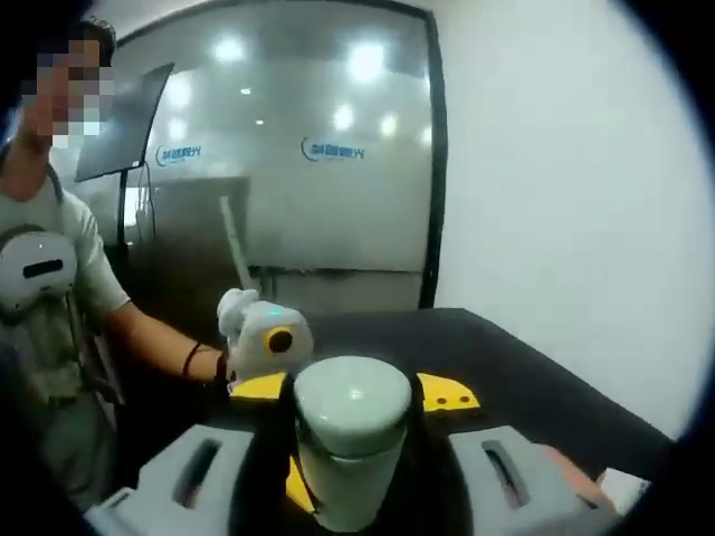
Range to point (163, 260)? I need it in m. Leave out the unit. 0.758
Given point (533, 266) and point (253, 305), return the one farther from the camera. point (533, 266)
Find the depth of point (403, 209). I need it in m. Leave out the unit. 0.921
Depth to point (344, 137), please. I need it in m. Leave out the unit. 0.814
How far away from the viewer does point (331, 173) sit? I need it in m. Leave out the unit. 0.835
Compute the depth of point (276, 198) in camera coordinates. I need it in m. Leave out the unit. 0.817
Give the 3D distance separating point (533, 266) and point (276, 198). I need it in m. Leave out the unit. 0.864
